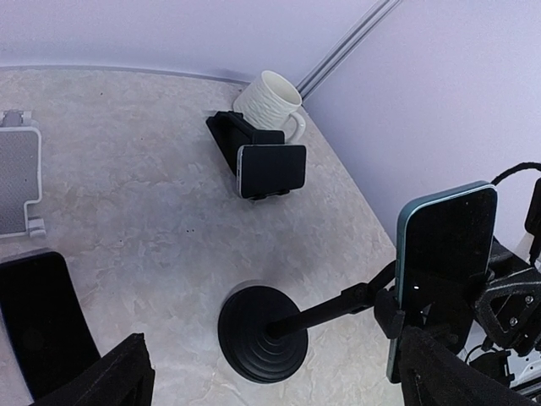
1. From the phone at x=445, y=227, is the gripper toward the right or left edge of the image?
left
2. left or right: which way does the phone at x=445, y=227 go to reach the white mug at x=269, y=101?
left
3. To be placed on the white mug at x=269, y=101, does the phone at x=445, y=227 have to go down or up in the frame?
up
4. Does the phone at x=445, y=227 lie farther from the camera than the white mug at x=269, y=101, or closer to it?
closer
